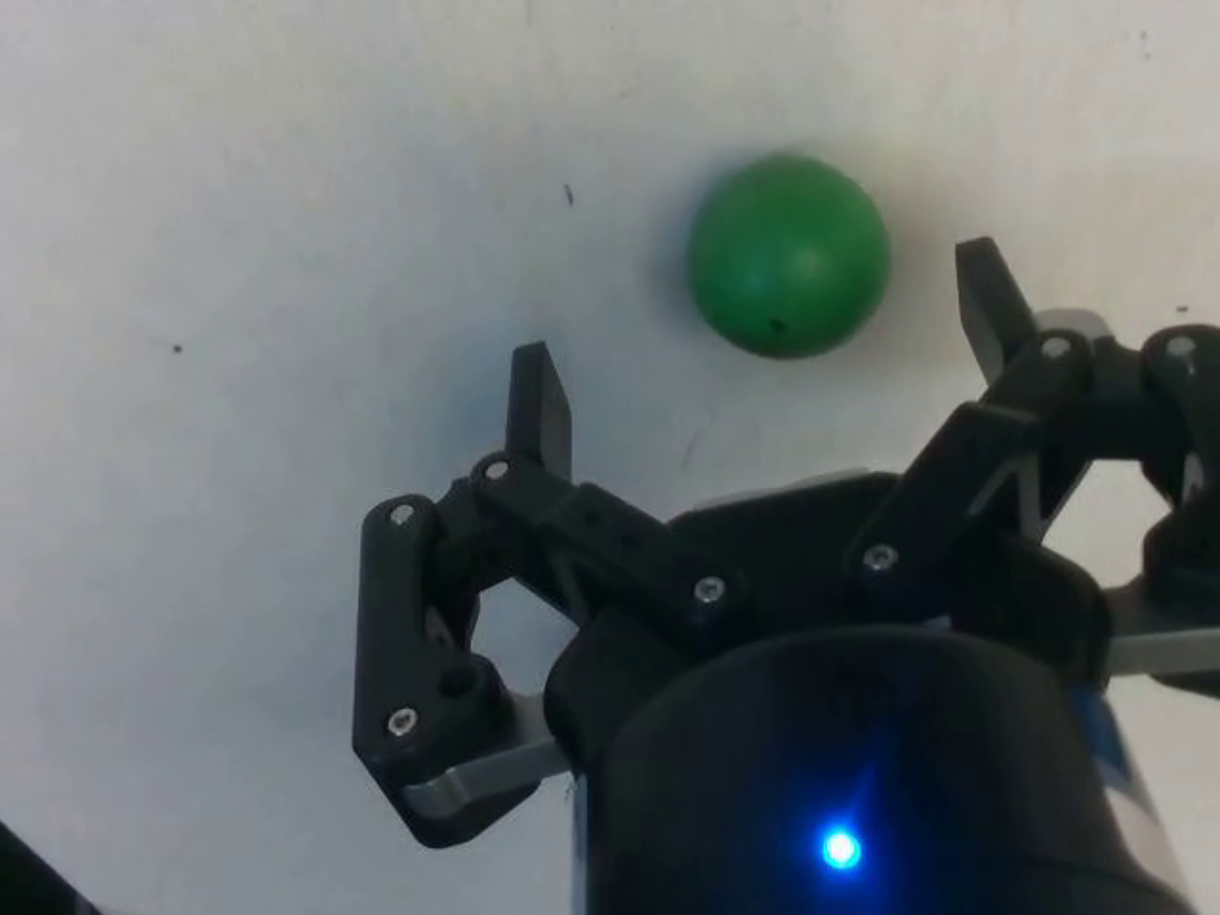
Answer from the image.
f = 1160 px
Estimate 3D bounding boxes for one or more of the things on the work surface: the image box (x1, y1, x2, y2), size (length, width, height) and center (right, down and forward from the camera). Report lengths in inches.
1. green ball: [688, 154, 890, 358], [1.6, 1.3, 1.6], [1.5, -1.9, 10.0] in

